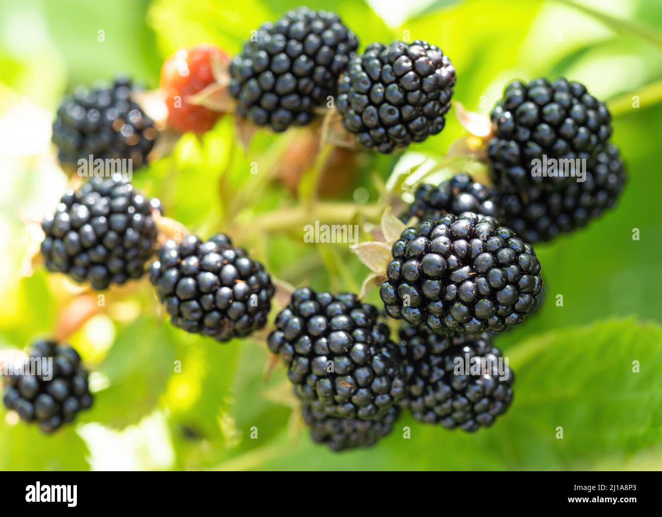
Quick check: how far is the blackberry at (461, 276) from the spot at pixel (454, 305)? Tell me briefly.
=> I'd say 0.5 cm.
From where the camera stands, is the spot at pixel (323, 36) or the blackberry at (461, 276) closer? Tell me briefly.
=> It's the blackberry at (461, 276).
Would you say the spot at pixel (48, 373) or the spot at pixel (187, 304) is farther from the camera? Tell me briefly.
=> The spot at pixel (48, 373), it's more distant.
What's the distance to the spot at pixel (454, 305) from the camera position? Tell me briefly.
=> I'd say 14.8 cm.
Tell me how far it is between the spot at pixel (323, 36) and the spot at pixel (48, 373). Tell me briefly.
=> About 8.5 cm.
